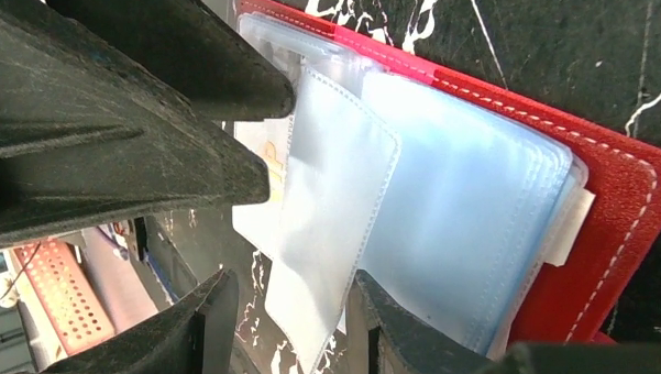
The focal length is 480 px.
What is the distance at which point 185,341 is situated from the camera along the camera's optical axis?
8.5cm

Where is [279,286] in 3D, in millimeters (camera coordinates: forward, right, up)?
(170, -18, -36)

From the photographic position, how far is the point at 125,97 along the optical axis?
4.23 inches

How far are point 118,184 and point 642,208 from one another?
0.388ft

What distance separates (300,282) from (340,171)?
1.76 inches

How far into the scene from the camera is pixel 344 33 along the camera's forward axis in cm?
14.7

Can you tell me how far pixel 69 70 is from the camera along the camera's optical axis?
10.3 centimetres

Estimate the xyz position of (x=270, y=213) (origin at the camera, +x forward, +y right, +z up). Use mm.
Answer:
(192, -25, -11)

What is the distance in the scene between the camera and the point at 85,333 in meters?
0.731

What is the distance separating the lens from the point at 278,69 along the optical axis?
16.6cm

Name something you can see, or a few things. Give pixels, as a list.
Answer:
- clear pocket [330,206]

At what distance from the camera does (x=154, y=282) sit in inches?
16.83

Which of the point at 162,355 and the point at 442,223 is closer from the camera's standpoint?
the point at 162,355

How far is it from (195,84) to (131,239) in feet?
1.112

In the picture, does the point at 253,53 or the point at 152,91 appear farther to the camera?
the point at 253,53

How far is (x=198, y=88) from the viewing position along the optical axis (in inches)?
6.34

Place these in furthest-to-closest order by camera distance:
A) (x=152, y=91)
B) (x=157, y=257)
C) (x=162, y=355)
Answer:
(x=157, y=257) → (x=152, y=91) → (x=162, y=355)

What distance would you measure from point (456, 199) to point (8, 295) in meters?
1.500
